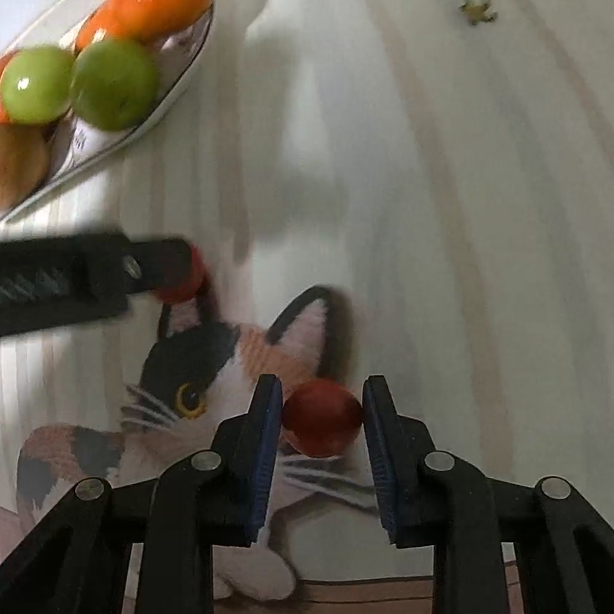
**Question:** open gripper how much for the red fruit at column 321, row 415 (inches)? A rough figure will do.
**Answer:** Something like 1 inch.

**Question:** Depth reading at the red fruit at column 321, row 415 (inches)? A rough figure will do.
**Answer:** Maybe 5 inches.

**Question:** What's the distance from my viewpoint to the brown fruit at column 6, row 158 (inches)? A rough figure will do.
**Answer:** 7 inches, roughly.

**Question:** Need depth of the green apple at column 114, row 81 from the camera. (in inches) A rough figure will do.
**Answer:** About 6 inches from the camera.

